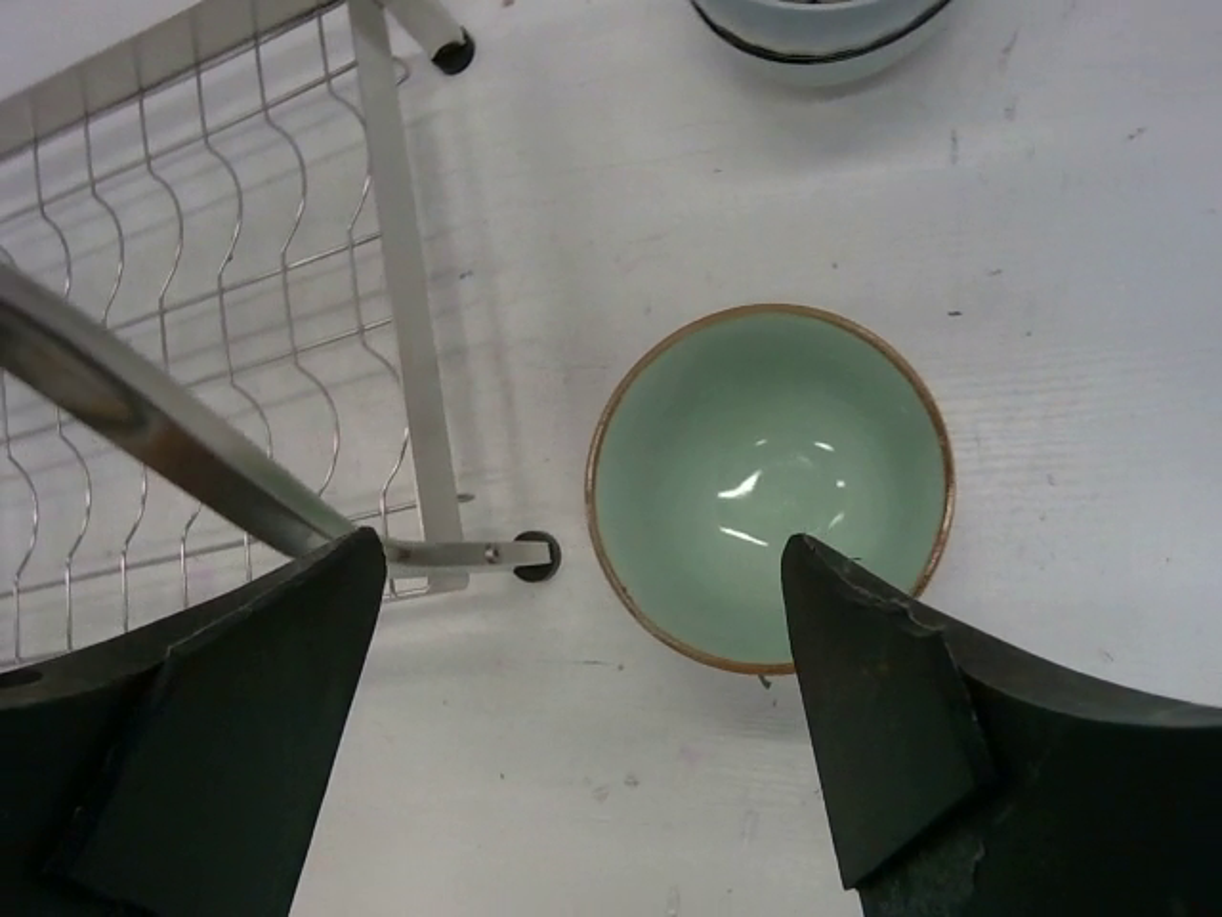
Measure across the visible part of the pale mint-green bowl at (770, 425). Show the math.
Actual size ≈ 11.9 cm
Edges: (610, 578), (923, 383)
Size in pixels = √((923 − 610)² + (578 − 383)²) = 369 px
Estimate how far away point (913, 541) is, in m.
0.234
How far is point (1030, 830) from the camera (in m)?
0.064
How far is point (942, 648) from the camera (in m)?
0.089
